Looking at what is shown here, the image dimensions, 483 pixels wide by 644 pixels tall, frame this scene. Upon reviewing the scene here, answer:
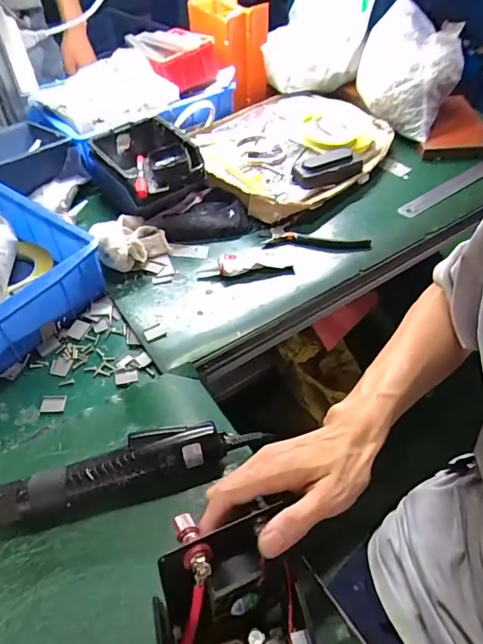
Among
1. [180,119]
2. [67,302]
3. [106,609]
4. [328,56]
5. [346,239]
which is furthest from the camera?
[328,56]

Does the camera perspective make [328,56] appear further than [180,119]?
Yes

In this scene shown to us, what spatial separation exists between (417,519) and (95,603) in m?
0.320

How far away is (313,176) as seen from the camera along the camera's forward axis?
2.151 ft

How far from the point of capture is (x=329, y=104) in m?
0.746

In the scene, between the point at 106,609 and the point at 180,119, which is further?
the point at 180,119

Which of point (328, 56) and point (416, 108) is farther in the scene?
point (328, 56)

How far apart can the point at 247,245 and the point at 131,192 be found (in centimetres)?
16.8

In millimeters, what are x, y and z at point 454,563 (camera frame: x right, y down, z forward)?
(201, 228, 432)

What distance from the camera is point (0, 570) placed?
1.235 ft

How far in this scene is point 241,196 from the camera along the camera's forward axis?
632 mm

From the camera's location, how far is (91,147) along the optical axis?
0.650 m

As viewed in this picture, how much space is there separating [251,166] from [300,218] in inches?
4.81

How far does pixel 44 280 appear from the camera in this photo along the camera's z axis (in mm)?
489

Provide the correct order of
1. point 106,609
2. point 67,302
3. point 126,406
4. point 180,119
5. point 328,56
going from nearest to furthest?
1. point 106,609
2. point 126,406
3. point 67,302
4. point 180,119
5. point 328,56

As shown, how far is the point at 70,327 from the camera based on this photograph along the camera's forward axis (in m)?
0.547

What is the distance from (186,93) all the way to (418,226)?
0.409m

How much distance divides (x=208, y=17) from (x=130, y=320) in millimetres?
487

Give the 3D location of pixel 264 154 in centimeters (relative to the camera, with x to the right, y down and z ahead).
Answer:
(3.6, -26.0, 72.3)

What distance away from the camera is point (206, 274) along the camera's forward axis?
1.955 feet

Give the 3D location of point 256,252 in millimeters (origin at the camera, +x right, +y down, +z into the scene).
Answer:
(20, -92, 615)

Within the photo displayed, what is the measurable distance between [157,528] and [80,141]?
536 mm

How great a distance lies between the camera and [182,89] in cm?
72.3
